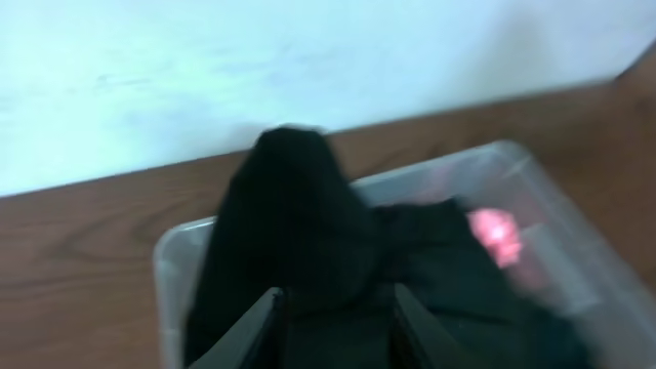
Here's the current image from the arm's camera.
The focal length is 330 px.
Prompt: In this image, how far are the gripper's fingertips from the black garment at 301,240? Use mm. Roughly is fine.
Response: Approximately 182 millimetres

Prompt: Say whether the pink garment at 493,224 is less than 640 millimetres from the pincer tips. (Y/N)
Response: Y

Prompt: Could you work out how far sideways the hand must move to line up with the container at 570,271? Use mm. Roughly is fine.
Response: Right 244 millimetres

Prompt: Please estimate how far the container lies ahead of the gripper tips along its pointing axis. Use mm. Roughly is fine.
Response: Approximately 193 millimetres

